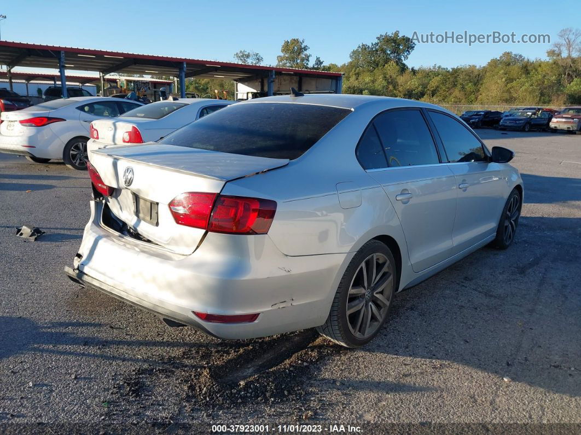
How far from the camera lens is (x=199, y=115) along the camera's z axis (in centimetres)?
884

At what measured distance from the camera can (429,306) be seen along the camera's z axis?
4.02 m

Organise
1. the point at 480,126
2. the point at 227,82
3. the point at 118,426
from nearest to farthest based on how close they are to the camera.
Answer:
the point at 118,426 < the point at 480,126 < the point at 227,82

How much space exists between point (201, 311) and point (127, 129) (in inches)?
236

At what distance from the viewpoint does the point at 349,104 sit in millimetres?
3572

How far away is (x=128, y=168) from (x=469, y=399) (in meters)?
2.42

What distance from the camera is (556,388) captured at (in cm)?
290

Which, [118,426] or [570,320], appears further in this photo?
[570,320]

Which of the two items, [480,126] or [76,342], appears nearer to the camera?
[76,342]

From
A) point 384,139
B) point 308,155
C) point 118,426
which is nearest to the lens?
point 118,426

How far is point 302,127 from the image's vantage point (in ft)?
10.8

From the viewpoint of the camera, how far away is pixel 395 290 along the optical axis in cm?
358

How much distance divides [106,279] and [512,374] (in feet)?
8.52

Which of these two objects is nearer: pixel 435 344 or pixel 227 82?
pixel 435 344

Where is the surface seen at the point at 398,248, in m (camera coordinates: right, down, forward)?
(0.77, 0.22, 3.47)

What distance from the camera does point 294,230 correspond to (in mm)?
2654

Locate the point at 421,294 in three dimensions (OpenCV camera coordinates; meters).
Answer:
(1.16, 0.69, 4.29)

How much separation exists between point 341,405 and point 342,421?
133mm

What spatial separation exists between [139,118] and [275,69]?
2507 centimetres

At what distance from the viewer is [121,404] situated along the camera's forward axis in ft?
8.38

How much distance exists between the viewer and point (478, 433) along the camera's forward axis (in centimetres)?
246

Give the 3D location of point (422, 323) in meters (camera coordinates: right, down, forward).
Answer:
(1.01, 0.81, 3.70)

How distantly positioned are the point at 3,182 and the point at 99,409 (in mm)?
7247
